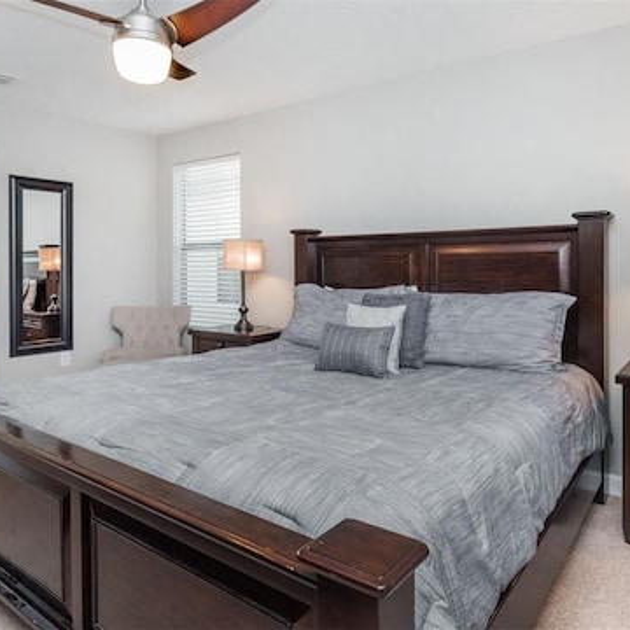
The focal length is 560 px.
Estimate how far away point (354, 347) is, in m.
2.662
